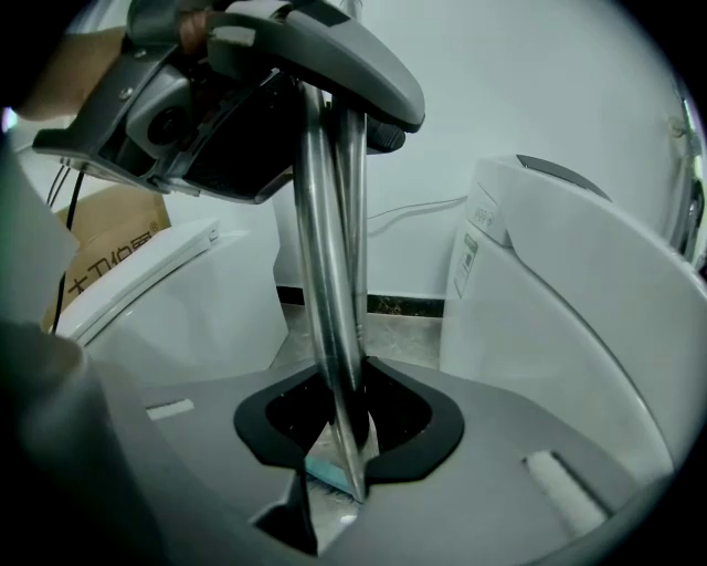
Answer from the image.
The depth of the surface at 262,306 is 39.4 centimeters.
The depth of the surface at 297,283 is 62.8 centimeters.
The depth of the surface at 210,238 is 23.5 centimeters.
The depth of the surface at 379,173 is 37.3 centimeters.
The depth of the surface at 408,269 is 50.1 centimeters.
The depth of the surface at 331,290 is 7.4 centimeters.
